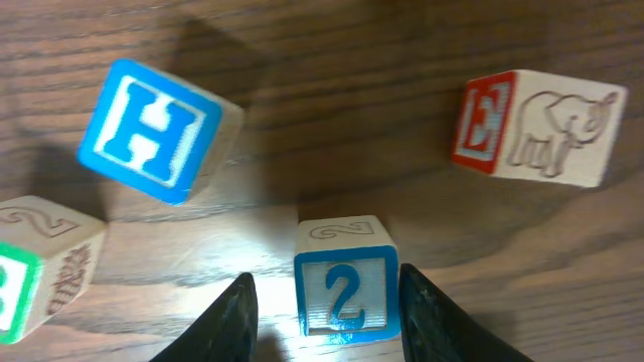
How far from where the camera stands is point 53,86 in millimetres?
111

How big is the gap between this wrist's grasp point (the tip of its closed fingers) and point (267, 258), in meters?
0.04

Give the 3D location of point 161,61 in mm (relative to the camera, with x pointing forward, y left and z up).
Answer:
(111, 54, 40)

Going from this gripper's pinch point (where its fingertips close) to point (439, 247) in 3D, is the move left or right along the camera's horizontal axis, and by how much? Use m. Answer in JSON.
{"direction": "right", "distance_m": 0.047}

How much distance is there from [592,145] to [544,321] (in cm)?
8.2

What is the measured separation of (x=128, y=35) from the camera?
0.11 metres

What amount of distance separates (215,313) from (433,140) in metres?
0.09

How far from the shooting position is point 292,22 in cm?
11.1

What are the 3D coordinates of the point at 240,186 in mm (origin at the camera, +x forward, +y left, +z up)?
(119, 28, -3)

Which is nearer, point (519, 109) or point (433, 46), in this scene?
point (519, 109)

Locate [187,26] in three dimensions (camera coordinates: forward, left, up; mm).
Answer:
(109, 44, 52)

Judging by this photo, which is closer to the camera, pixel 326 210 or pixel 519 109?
pixel 519 109

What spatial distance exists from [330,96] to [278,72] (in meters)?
0.02

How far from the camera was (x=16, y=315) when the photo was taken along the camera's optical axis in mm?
92

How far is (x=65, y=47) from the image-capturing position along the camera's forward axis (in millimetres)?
109

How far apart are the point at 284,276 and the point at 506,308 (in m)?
0.09

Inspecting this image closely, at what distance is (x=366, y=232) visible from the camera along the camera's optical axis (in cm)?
10.1

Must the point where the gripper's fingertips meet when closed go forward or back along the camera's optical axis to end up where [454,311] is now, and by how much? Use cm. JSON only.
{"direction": "back", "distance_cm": 2.7}

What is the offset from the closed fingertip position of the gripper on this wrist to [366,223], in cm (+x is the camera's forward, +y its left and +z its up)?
(1.6, -1.7, 2.0)

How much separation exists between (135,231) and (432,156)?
4.44 inches

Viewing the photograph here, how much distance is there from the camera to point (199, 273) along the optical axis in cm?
12.3

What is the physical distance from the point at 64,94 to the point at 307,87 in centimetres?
8.3

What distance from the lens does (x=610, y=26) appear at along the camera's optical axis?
0.377ft

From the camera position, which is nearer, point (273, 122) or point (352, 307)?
point (352, 307)

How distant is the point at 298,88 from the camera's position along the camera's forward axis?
4.49 inches
